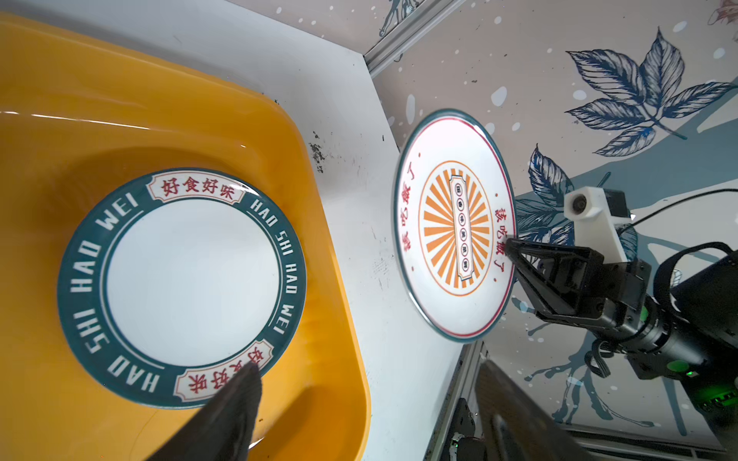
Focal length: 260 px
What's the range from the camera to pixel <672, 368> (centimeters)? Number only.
24.3
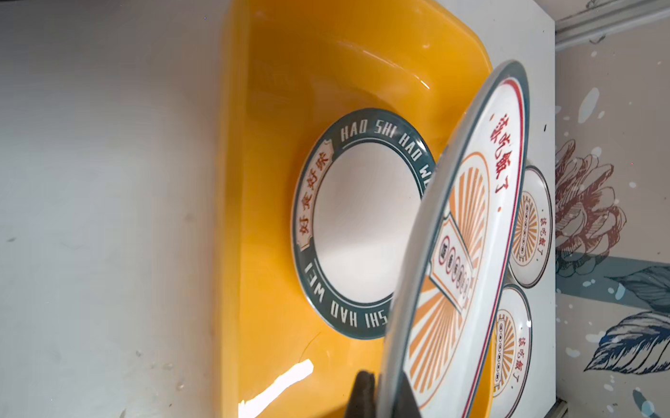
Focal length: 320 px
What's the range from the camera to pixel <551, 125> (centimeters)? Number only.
56.2
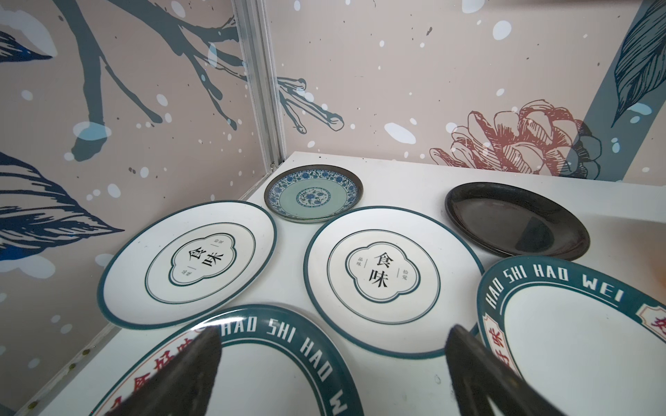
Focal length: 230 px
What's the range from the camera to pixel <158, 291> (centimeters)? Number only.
23.9
